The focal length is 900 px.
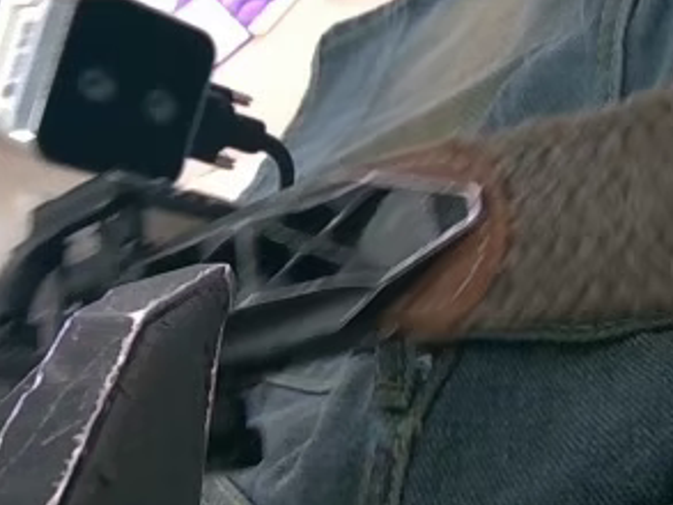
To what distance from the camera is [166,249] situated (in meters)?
0.17

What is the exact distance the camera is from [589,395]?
15.3cm

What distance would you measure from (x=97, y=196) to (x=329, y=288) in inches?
2.37

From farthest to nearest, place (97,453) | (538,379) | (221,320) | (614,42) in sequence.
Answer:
(614,42) > (538,379) > (221,320) > (97,453)

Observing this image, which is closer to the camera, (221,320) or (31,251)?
(221,320)

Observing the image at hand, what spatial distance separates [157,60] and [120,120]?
0.02 m

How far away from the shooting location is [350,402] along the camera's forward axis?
0.21 m

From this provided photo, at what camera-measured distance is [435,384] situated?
7.21 inches

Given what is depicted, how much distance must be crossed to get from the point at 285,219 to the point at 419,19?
0.34 metres

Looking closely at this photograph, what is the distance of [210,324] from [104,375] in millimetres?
25

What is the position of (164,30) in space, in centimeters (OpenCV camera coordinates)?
(-3.9, -5.1, 21.3)

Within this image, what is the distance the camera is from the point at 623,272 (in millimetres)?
130

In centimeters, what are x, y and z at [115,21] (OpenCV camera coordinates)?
(-4.9, -5.1, 20.5)

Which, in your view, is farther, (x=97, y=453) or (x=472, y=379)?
(x=472, y=379)

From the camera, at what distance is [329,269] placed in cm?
15.5

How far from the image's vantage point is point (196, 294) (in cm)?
9.8

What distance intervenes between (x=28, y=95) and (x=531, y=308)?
12.0 cm

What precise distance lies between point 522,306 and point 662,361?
27 millimetres

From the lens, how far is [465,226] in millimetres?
144

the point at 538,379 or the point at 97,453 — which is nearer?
the point at 97,453

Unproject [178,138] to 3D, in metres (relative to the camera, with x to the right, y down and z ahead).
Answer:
(-0.037, -0.027, 0.219)

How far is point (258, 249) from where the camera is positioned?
0.544 ft

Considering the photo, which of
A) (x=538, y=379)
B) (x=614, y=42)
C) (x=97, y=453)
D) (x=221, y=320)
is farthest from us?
(x=614, y=42)
